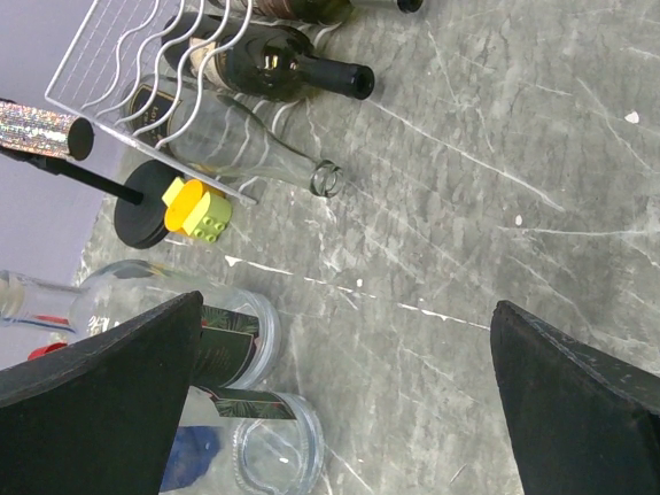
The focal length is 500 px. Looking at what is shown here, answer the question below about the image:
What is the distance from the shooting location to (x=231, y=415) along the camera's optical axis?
33.5 centimetres

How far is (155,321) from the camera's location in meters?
0.120

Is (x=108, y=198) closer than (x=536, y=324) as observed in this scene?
No

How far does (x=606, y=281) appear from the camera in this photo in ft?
1.042

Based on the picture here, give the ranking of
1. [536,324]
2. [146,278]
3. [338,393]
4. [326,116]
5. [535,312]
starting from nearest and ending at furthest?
[536,324]
[535,312]
[146,278]
[338,393]
[326,116]

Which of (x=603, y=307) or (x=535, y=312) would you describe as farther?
(x=535, y=312)

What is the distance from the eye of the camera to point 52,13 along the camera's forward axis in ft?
2.055

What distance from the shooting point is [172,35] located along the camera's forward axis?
578 mm

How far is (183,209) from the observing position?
54.8 cm

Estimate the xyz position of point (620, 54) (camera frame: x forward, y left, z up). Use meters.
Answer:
(0.354, -0.218, 0.145)

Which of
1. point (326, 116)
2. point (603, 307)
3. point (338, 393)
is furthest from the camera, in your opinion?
point (326, 116)

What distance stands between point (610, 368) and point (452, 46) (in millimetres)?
414

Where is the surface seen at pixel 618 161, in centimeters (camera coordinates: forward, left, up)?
(33.5, -20.4, 6.1)

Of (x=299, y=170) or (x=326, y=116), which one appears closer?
(x=299, y=170)

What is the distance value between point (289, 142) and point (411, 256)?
0.663ft

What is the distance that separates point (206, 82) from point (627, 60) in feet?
1.364

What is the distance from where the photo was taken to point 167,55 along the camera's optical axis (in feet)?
1.915

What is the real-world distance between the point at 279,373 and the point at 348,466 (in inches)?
4.15

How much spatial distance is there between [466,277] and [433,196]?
77 millimetres

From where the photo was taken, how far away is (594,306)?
0.318 meters

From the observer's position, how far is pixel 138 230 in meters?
0.613

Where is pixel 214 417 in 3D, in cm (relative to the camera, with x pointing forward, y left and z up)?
(32.7, 7.5, -11.1)

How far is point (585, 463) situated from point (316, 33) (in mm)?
532
